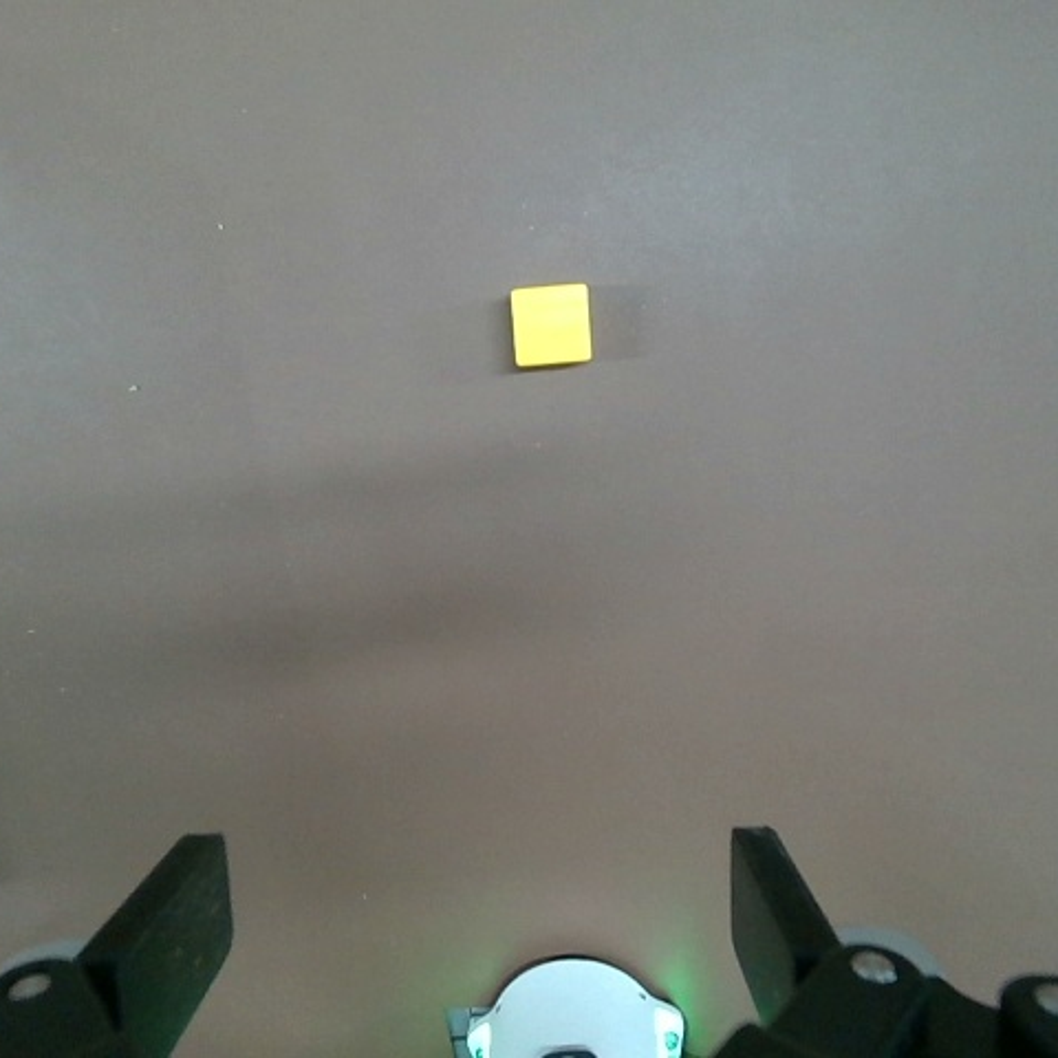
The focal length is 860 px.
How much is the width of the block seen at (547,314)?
Roughly 0.050 m

